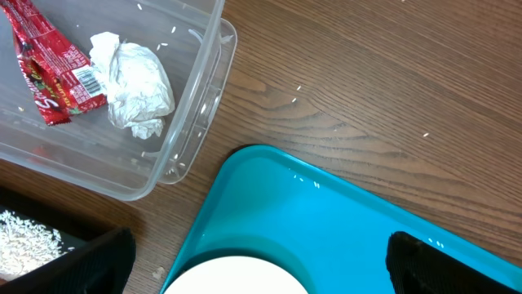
How much higher or lower than the tool line is the red wrapper, as seen by the wrist camera? Roughly is fine. Answer in a sentence.
Answer: Viewed through the wrist-mounted camera, the red wrapper is displaced vertically from the gripper's boresight by 0.03 meters up.
Please report the distance between the fingertips and the teal tray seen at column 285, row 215. Roughly is fine. Answer in a sentence.
Answer: The distance separating the teal tray from the fingertips is 0.22 meters.
Would you say the red wrapper is left or right of the gripper? Answer in a sentence.
Answer: Relative to my fingers, the red wrapper is on my left.
Is the gripper going to be short of the red wrapper even after moving 0.4 meters in the direction it points? (Y/N)
Answer: N
